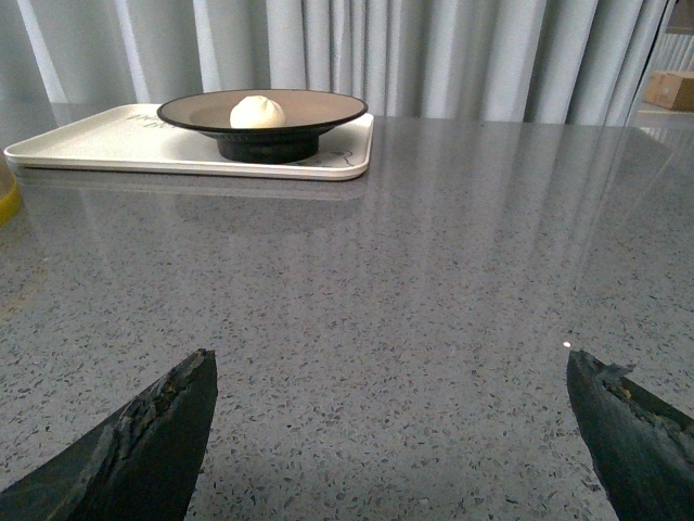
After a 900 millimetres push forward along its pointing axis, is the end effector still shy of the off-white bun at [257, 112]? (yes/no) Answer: no
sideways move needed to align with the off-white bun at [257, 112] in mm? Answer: About 100 millimetres to the left, I think.
